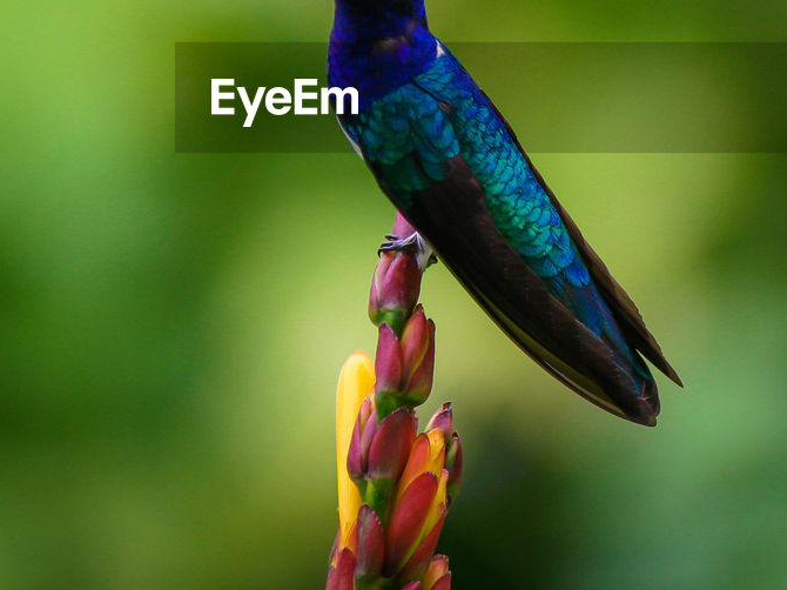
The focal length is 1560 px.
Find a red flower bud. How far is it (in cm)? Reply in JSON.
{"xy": [410, 521], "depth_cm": 21.5}
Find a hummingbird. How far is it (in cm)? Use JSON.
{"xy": [477, 186], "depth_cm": 27.8}
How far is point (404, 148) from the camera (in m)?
0.279
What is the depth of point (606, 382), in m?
0.255
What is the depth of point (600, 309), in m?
0.270
